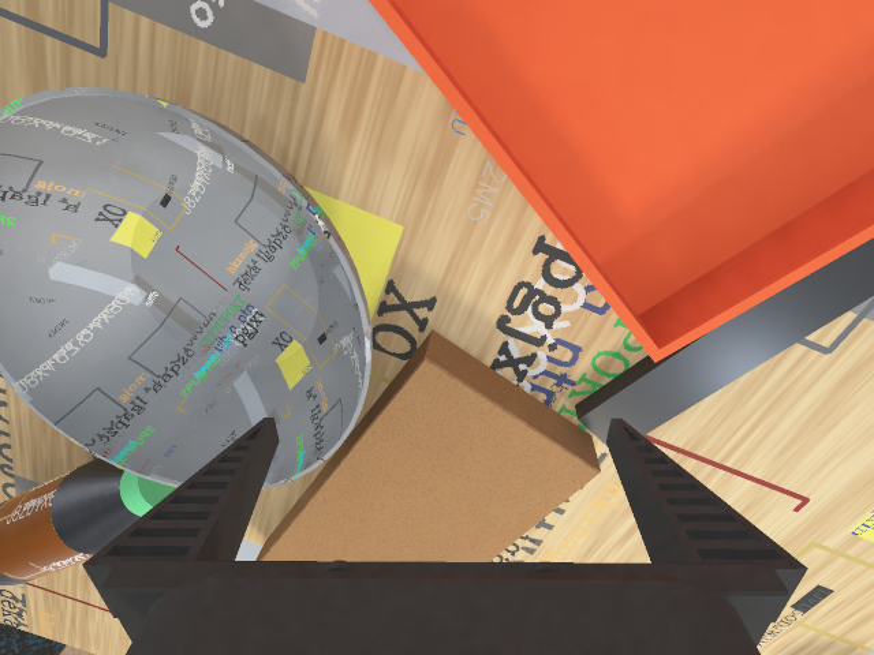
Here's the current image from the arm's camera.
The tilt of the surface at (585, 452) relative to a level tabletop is 89 degrees.
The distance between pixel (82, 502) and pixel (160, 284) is 115mm.
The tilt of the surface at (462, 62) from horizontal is 0 degrees.
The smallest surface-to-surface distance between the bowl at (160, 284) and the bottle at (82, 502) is 23mm.
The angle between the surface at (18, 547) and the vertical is 73 degrees.
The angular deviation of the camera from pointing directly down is 28 degrees.
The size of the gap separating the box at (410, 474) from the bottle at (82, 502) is 50mm.
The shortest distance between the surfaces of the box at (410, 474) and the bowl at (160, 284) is 15mm.
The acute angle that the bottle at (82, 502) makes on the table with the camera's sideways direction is 29 degrees.
